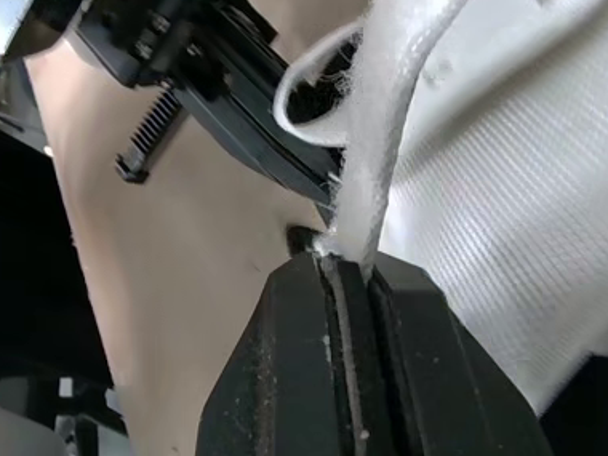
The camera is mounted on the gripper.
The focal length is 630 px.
### Check whether the distance from the camera to the strap at (415,29) is below 20 centimeters. Reply YES or NO.
YES.

### Check whether the distance from the camera to pixel (93,117) is below 30 centimeters. Reply YES or NO.
NO.

### Check whether the distance from the camera to pixel (285,120) is below 20 centimeters. Reply YES or NO.
YES.

### Check whether the distance from the camera to pixel (468,138) is below 10 centimeters. Reply YES or NO.
NO.

### Check whether the distance from the camera to pixel (106,252) is below 20 centimeters. Reply YES or NO.
NO.

### Check whether the distance from the camera to pixel (218,133) is below 10 centimeters. Reply YES or NO.
NO.

### Which is further off, pixel (120,240) or pixel (200,23)?
Pixel (120,240).

